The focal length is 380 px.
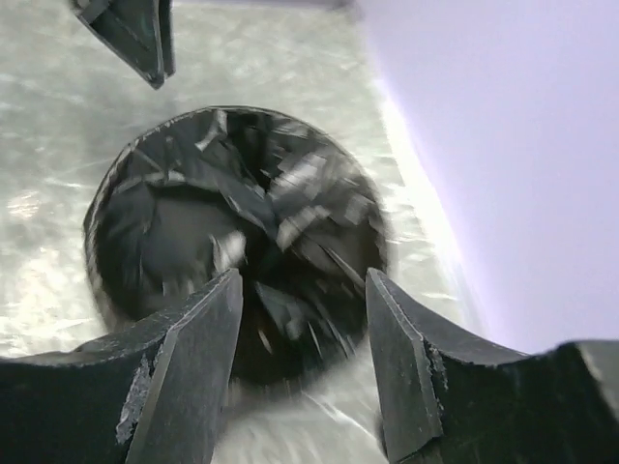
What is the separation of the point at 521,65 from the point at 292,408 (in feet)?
1.88

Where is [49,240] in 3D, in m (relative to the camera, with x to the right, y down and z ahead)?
(-0.340, 0.013, 0.480)

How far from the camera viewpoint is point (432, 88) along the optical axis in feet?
2.25

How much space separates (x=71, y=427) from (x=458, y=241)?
2.302ft

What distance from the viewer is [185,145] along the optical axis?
295mm

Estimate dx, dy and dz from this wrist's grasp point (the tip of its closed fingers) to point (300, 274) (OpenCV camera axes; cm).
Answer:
(-0.7, 1.6, 14.5)

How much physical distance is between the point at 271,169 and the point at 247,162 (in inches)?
0.81

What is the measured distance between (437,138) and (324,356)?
545 mm

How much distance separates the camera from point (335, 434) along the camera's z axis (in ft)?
1.73

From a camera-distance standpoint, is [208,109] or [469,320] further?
[469,320]

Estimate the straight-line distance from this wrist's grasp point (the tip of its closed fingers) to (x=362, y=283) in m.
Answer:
0.15

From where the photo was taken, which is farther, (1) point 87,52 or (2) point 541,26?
(1) point 87,52

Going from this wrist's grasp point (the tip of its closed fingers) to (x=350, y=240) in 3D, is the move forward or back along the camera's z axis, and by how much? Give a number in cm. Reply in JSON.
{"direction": "forward", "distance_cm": 15.4}

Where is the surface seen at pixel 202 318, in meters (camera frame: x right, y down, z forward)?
(-0.030, 0.023, 0.098)

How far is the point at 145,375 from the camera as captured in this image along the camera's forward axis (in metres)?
0.07

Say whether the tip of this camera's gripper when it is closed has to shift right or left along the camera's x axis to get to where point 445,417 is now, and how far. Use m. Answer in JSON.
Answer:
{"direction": "right", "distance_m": 0.025}

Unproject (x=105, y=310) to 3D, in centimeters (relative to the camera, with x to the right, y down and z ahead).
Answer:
(-14.7, 5.6, 26.3)

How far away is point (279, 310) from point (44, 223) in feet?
1.26

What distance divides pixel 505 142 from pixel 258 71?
41.8cm

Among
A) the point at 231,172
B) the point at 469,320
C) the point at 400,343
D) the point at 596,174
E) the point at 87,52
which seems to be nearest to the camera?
the point at 400,343

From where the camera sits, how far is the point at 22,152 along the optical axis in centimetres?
49.8

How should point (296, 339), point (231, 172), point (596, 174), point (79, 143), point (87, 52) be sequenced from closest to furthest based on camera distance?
point (296, 339) → point (231, 172) → point (596, 174) → point (79, 143) → point (87, 52)

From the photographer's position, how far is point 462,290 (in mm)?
662

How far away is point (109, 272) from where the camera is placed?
0.865 ft

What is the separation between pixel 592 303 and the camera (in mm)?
504

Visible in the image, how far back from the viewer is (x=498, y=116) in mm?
579

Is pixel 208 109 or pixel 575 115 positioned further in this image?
pixel 575 115
